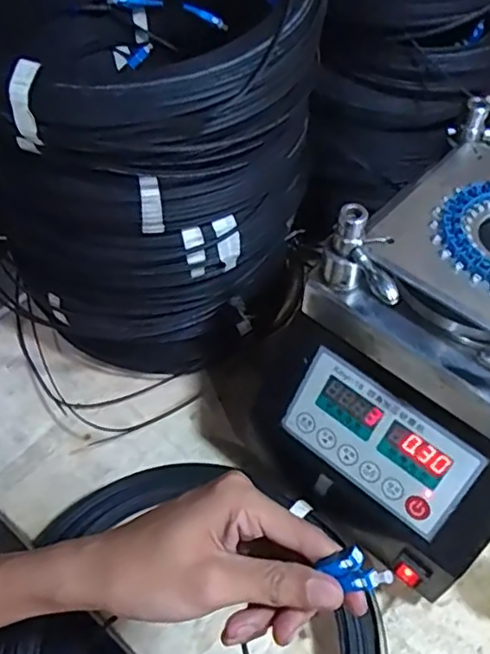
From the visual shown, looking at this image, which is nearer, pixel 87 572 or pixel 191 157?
pixel 87 572

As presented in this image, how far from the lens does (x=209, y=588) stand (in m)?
0.29

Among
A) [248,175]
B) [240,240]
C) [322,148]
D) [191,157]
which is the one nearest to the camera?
[191,157]

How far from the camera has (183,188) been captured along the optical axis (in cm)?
46.9

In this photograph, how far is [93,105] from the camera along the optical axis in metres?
0.40

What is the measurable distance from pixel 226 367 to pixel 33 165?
287 millimetres

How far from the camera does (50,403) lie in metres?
0.67

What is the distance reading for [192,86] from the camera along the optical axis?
0.40 meters

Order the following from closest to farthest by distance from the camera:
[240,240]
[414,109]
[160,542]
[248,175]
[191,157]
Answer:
[160,542] → [191,157] → [248,175] → [240,240] → [414,109]

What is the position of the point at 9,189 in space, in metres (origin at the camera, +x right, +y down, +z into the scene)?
(-0.196, -0.114, 0.510)

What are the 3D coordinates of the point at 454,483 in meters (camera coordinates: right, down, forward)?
(0.157, 0.118, 0.449)

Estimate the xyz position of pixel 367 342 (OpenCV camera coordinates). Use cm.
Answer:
(9.4, 1.2, 46.1)

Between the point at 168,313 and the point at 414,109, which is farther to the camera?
the point at 414,109

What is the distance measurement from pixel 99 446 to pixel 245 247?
26.4 cm

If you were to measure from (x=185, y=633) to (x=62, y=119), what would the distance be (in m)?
0.43

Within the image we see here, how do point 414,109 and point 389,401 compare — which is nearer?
point 389,401

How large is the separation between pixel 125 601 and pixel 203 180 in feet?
1.00

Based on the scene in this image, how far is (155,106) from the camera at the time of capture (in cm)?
40.2

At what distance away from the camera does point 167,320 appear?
0.59m

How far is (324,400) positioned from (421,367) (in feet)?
0.31

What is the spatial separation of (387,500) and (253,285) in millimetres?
245

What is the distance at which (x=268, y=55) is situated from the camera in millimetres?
419

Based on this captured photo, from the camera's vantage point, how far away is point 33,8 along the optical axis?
1.942ft
